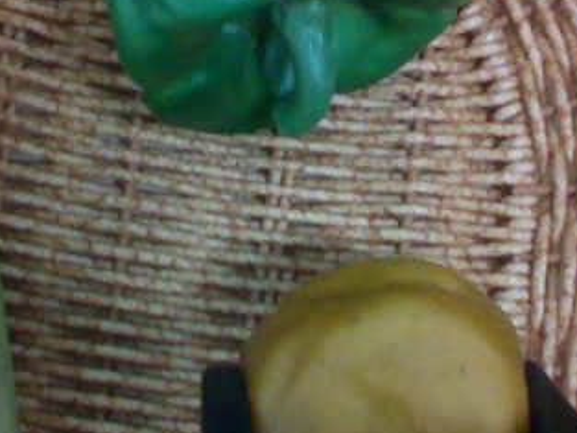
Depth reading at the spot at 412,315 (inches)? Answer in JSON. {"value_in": 6.9}
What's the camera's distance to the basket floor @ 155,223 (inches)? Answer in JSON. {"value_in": 9.1}
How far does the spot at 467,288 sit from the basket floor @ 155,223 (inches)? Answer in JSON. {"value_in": 2.8}
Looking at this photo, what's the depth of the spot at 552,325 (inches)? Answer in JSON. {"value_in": 9.0}
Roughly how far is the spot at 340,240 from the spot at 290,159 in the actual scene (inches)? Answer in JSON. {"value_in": 0.8}
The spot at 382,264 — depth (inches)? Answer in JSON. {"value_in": 7.6}
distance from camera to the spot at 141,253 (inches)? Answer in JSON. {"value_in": 9.0}
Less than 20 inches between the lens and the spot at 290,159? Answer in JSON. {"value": true}
